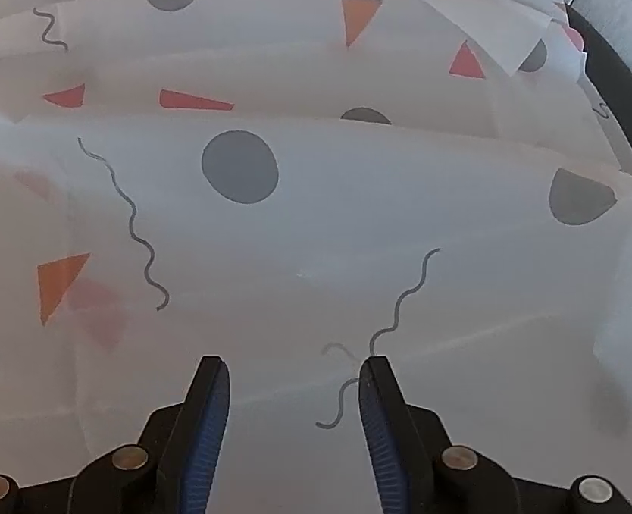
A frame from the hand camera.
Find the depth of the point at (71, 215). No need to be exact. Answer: I'd say 19 cm.
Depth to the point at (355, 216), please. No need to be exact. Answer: That's 18 cm.
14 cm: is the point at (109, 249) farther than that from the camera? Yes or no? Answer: Yes.
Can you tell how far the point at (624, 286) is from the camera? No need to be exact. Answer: Its depth is about 17 cm.
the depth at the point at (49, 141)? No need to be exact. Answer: It's roughly 18 cm from the lens.
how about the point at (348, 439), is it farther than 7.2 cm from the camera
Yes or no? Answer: Yes.
